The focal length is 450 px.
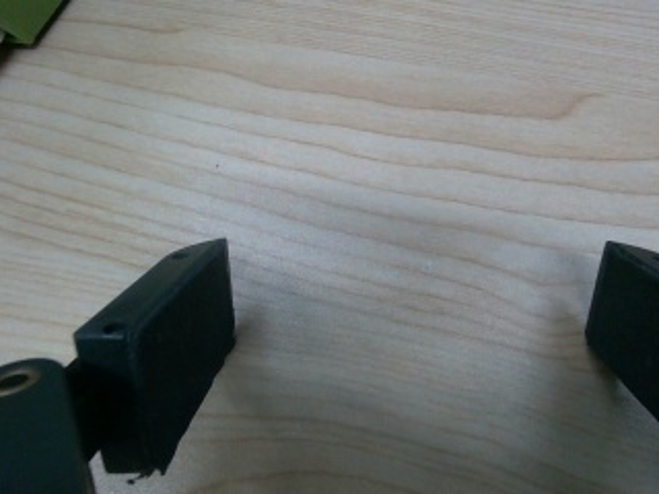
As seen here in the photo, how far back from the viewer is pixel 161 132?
134 millimetres

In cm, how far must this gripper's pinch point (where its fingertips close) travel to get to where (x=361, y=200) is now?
2.2

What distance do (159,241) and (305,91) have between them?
6.2cm

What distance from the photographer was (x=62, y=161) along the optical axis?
0.132 metres

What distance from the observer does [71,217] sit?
0.123 m

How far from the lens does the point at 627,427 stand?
0.087 m

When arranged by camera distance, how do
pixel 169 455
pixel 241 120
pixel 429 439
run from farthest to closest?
pixel 241 120, pixel 429 439, pixel 169 455

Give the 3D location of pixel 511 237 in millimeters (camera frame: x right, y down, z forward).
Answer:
(46, -2, 109)

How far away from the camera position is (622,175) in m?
0.114

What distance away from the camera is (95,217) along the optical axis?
4.80 inches

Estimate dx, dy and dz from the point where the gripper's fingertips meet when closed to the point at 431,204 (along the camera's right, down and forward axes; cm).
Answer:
(0.9, -1.7, 0.4)

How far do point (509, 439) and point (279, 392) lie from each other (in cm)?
4.9

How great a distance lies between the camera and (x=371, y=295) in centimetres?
10.5

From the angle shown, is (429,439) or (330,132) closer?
(429,439)

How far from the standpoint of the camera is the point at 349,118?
0.429 feet

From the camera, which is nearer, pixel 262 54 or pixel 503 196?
pixel 503 196

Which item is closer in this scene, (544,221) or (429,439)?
(429,439)

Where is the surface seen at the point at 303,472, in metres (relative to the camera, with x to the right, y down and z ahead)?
(-0.005, 0.045, 0.089)

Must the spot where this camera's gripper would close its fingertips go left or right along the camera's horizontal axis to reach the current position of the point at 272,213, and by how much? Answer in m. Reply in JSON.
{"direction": "left", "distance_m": 0.033}

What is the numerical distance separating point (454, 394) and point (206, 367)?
0.050 metres

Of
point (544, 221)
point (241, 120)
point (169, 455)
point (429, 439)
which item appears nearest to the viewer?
point (169, 455)

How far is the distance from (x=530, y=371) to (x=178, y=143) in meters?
0.110

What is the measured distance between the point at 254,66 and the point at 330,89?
2.7 cm

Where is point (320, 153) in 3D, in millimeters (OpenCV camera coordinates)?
(-2, -26, 126)

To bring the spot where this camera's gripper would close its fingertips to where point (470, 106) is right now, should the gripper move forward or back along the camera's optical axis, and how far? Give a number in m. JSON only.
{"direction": "forward", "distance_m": 0.018}

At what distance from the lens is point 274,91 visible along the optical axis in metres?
0.138
